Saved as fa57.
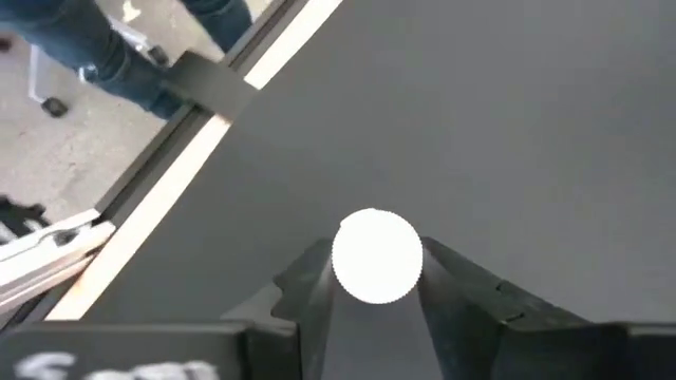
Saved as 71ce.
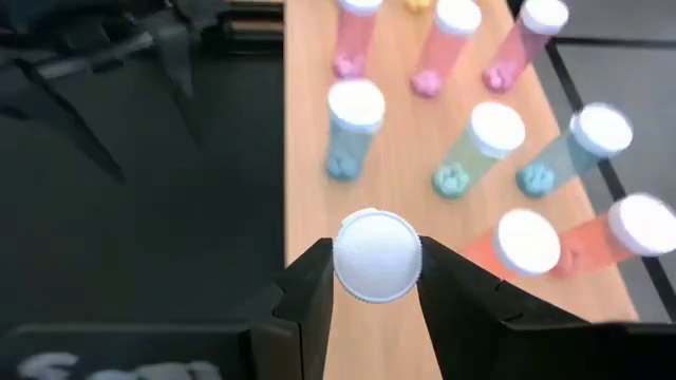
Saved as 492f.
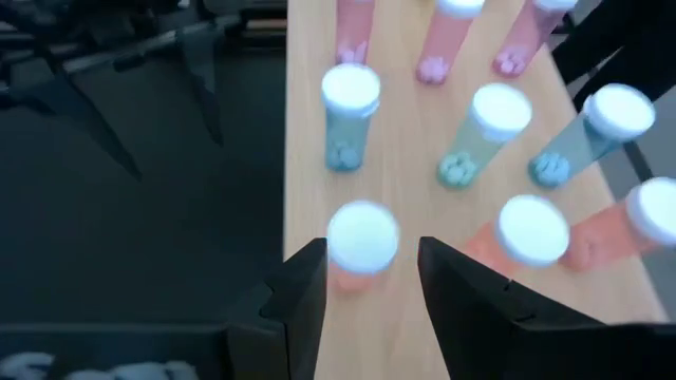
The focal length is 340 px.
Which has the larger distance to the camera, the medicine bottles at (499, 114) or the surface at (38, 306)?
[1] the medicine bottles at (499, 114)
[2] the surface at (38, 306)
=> 2
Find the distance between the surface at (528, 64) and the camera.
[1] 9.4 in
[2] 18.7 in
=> 1
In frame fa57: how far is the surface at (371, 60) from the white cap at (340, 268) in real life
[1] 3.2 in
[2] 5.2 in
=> 2
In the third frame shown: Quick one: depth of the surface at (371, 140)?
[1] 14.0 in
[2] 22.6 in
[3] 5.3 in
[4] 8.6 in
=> 4
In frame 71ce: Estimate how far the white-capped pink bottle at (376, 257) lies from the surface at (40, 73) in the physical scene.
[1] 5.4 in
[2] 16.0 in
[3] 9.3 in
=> 3
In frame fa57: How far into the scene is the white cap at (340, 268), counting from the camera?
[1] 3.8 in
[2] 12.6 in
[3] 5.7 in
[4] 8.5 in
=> 1
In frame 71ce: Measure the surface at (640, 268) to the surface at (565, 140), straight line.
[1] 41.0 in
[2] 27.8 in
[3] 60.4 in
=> 3
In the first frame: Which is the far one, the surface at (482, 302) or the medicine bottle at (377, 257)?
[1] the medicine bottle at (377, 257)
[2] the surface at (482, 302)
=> 1
